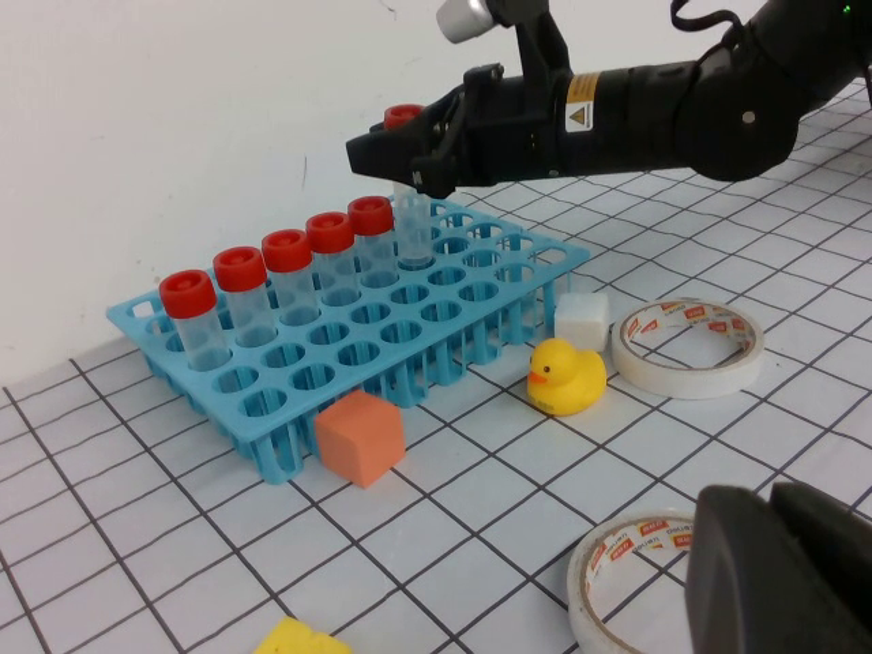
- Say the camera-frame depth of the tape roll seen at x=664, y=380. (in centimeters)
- Around 49.3 cm.
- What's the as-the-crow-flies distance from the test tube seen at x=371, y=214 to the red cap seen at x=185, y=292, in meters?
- roughly 0.126 m
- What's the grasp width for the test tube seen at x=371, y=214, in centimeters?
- 2.4 cm, roughly.
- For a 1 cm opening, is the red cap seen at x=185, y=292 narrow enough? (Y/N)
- N.
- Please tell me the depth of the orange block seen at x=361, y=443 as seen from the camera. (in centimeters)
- Its depth is about 43.6 cm.
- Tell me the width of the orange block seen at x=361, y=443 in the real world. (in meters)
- Something like 0.053 m.
